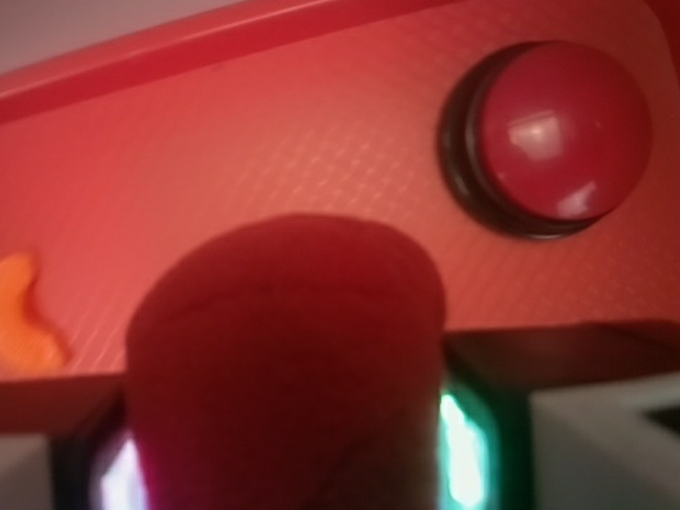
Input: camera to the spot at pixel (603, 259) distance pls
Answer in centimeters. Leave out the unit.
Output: 23
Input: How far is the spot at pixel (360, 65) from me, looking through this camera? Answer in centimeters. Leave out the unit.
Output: 22
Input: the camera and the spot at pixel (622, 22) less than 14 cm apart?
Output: no
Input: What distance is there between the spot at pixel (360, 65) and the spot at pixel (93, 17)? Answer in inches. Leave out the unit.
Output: 5
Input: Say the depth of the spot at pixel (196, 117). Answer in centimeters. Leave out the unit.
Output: 22
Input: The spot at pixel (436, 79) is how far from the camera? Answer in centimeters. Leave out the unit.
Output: 22
